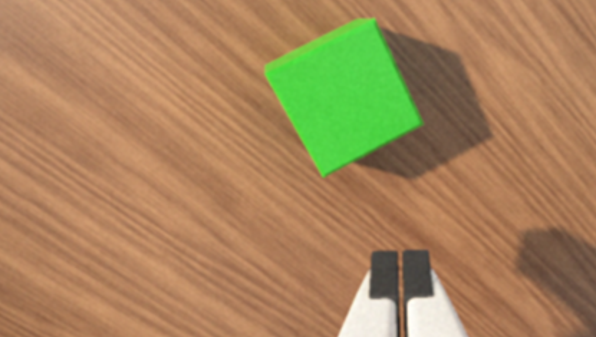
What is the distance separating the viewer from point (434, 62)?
0.175 meters

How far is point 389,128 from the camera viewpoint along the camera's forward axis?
14.7 centimetres

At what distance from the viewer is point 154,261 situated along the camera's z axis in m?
0.190

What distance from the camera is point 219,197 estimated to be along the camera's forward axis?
0.185 metres

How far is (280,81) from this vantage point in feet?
0.466
